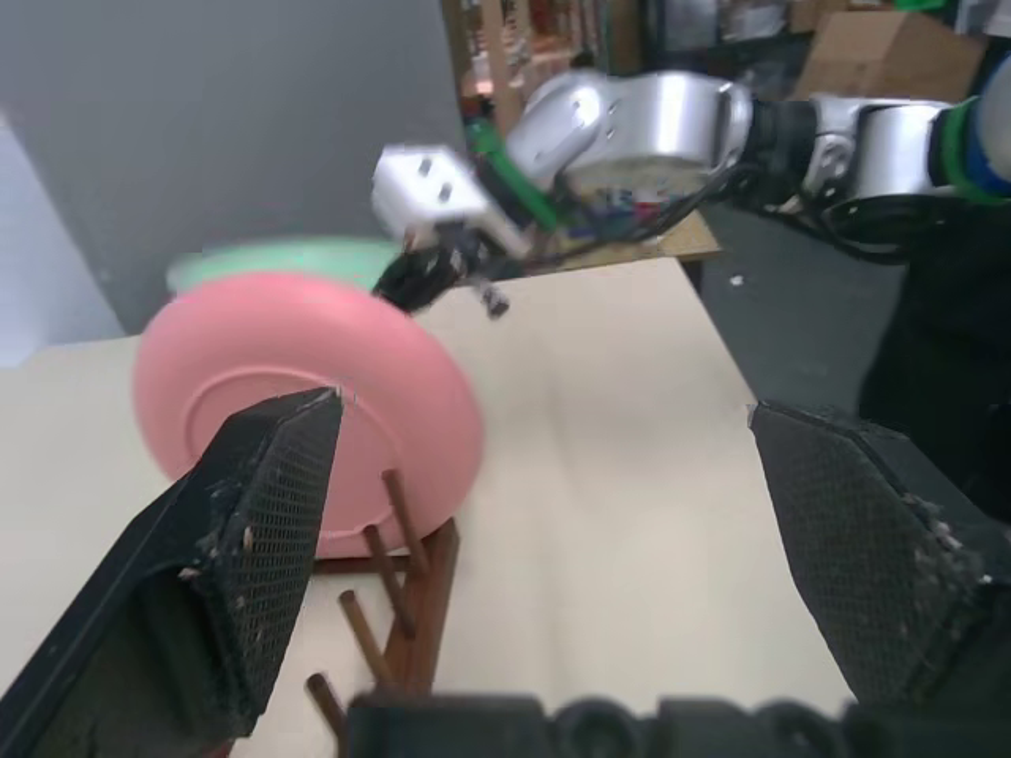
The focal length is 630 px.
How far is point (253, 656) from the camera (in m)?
0.068
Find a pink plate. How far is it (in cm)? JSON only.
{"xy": [247, 338], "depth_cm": 25.8}
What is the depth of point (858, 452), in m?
0.075
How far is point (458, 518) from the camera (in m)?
0.407
